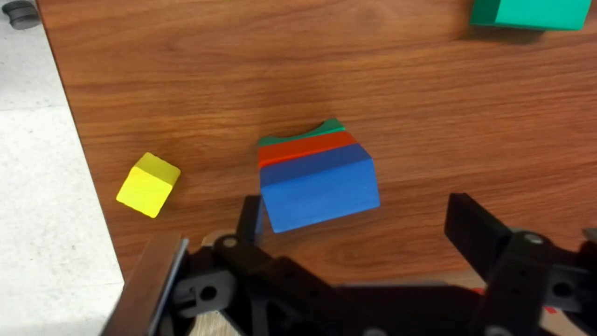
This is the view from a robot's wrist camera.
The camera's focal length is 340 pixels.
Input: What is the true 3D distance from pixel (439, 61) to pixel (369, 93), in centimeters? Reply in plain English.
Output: Roughly 5.6 cm in a straight line.
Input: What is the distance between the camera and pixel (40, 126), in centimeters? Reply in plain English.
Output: Maybe 100.4 cm.
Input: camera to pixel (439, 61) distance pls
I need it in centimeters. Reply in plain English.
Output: The depth is 25.7 cm.
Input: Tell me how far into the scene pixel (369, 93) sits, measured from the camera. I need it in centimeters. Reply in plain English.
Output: 26.1 cm from the camera.
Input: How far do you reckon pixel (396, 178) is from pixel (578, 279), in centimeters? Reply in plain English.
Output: My estimate is 18.0 cm.
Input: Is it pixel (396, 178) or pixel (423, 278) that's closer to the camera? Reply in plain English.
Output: Pixel (396, 178) sits closer.
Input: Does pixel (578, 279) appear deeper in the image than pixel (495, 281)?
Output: Yes.
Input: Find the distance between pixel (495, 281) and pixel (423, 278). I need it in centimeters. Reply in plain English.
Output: I get 26.7 cm.
